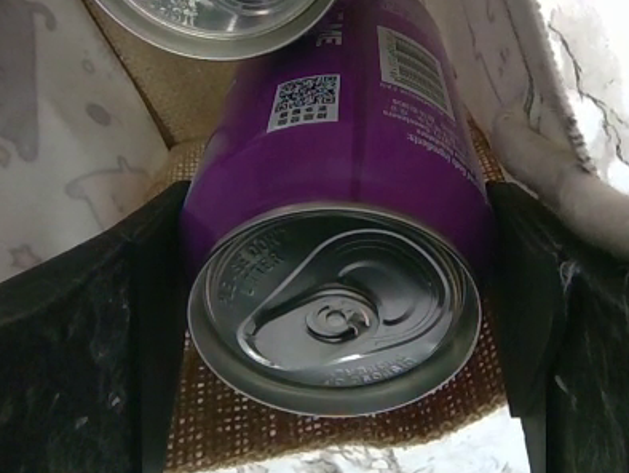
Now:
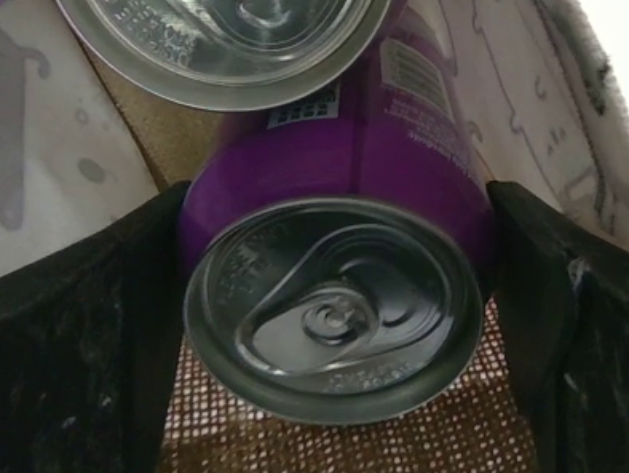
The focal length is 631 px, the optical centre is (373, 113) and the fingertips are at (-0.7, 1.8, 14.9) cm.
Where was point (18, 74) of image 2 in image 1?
[28, 25]
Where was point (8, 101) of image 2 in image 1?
[21, 53]
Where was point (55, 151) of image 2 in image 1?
[64, 95]
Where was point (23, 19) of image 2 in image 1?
out of view
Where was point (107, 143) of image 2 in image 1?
[112, 90]
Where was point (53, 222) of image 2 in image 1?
[64, 157]
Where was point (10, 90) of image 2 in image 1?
[22, 39]
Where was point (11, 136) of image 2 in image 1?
[25, 79]
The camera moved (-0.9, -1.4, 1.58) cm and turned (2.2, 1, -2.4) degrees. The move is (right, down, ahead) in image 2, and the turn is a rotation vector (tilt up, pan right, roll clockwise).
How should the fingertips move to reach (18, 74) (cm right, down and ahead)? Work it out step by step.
Match in image 1: (28, 25)
Lens distortion: small
Without the rotation = (28, 25) rotated by (-2.2, -1, 2.4) degrees = (19, 34)
Shift in y = 34 - 74 = -40 px
Pixels from centre = 34 - 113 = -79 px
Depth = (focal length × move down - pixels from centre × move ahead) / shift = (631 × (-1.4) - (-79) × 1.58) / (-40) = (-883.4 - (-124.82)) / (-40) = -758.58 / (-40) = 19.0 cm
Right of the camera ≈ -10.9 cm
Down from the camera ≈ -1.2 cm
Offset = (right, down, depth) - fingertips = (-10.9, -1.2, 19.0) - (-0.7, 1.8, 14.9) = (-10.2, -3.0, 4.1) cm
If I closed now, would that point be between the fingertips? no
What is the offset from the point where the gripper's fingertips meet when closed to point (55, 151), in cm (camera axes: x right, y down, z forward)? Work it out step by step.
Match in image 1: (64, 95)
Lens distortion: small
Without the rotation = (64, 95) rotated by (-2.2, -1, 2.4) degrees = (51, 106)
Shift in y = 106 - 151 = -45 px
Pixels from centre = 106 - 113 = -7 px
Depth = (focal length × move down - pixels from centre × move ahead) / shift = (631 × (-1.4) - (-7) × 1.58) / (-45) = (-883.4 - (-11.06)) / (-45) = -872.34 / (-45) = 19.4 cm
Right of the camera = (x - centre x) × depth / focal length = (55 - 373) × 19.4 / 631 = -9.8 cm
Down from the camera = (y - centre y) × depth / focal length = (151 - 113) × 19.4 / 631 = 1.2 cm
Offset = (right, down, depth) - fingertips = (-9.8, 1.2, 19.4) - (-0.7, 1.8, 14.9) = (-9.1, -0.6, 4.5) cm
If I closed now, would that point be between the fingertips? no
